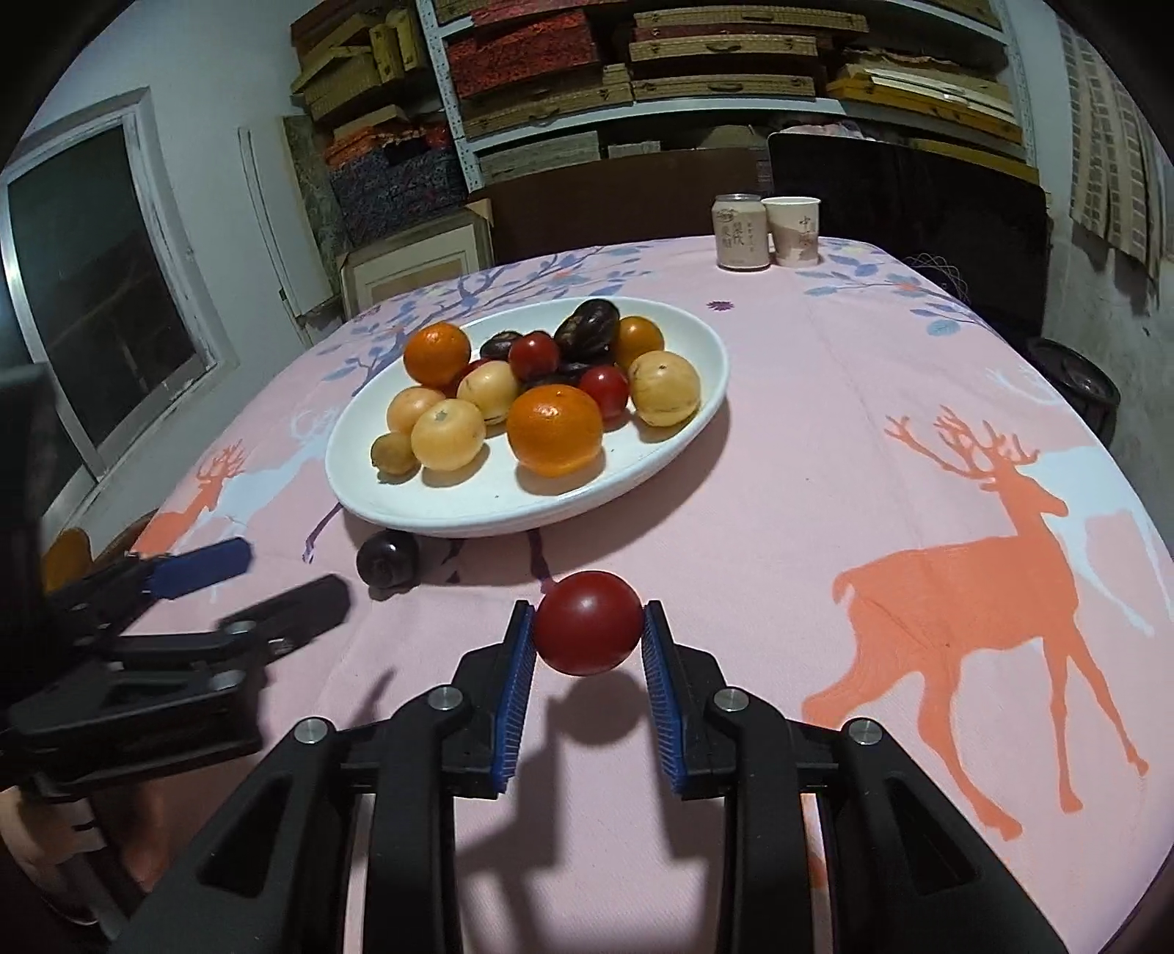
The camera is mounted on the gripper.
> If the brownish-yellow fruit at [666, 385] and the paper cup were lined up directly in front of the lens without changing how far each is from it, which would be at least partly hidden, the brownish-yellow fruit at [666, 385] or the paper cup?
the paper cup
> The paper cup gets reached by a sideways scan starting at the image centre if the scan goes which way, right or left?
right
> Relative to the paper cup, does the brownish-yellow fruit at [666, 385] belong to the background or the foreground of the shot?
the foreground
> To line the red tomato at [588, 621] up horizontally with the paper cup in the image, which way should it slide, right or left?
right
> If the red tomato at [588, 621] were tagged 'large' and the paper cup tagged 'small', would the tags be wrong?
yes
